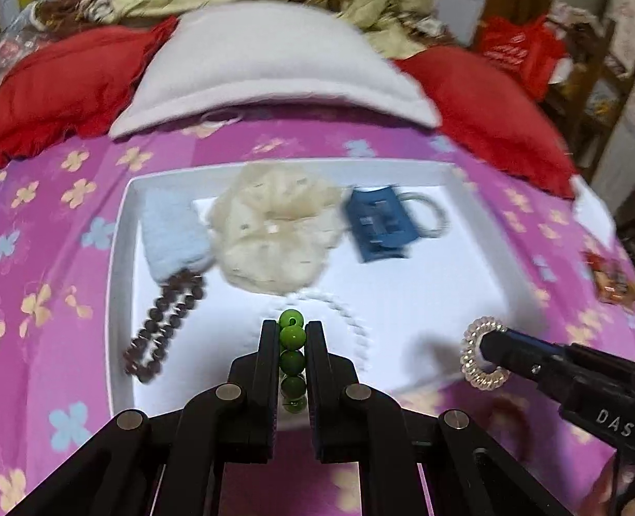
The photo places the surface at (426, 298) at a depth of 26cm.
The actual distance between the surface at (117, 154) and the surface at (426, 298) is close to 35cm.
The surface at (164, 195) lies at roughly 22cm from the camera.
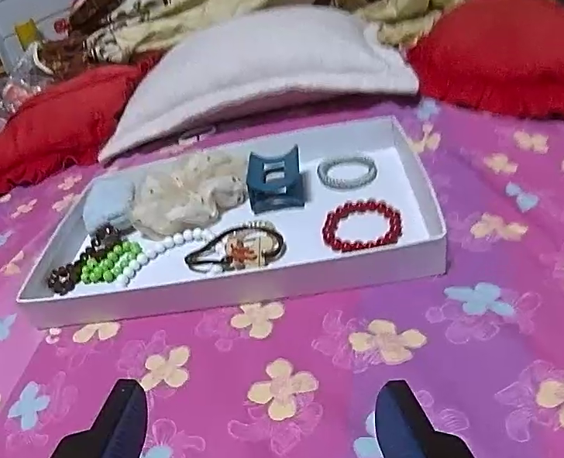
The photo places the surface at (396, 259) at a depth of 31cm.
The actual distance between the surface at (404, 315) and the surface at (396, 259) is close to 4cm.
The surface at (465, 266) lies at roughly 32cm from the camera.
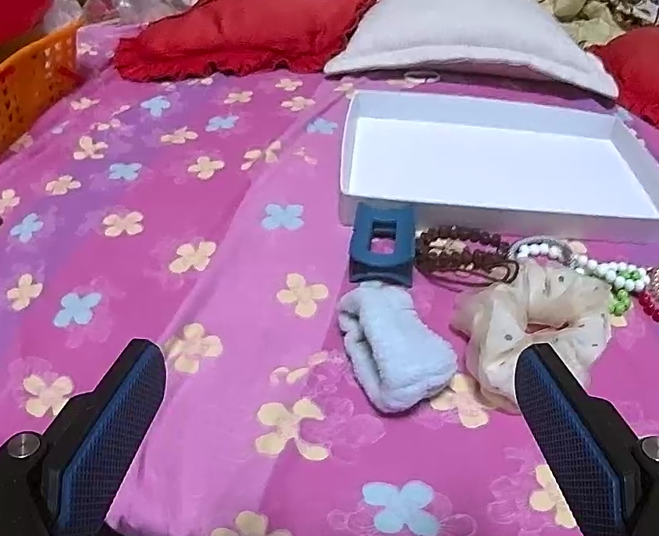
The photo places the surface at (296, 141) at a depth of 50cm.
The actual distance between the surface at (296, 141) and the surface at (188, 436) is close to 34cm.
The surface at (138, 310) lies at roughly 33cm from the camera.
